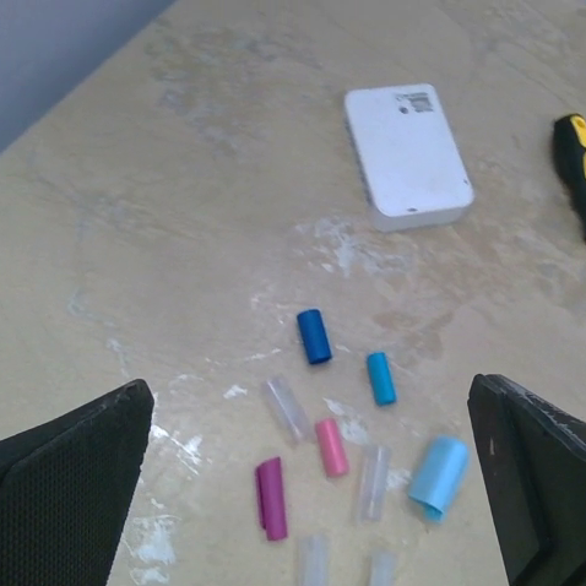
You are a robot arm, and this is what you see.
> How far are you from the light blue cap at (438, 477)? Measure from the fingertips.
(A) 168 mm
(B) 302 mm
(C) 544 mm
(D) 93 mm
A
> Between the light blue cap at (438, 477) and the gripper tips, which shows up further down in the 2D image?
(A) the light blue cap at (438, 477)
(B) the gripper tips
A
